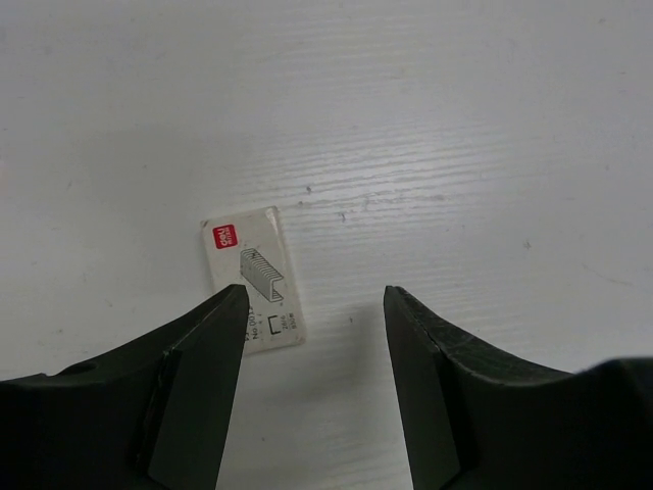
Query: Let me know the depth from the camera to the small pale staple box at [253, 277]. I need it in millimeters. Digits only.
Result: 152
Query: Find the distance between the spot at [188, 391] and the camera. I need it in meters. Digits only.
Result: 0.089
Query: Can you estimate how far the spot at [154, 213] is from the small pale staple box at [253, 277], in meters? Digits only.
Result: 0.052
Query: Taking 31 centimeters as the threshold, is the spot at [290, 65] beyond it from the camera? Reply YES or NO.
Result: NO
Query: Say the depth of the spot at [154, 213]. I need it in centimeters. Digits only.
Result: 16.6
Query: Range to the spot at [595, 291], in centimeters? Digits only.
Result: 18.1
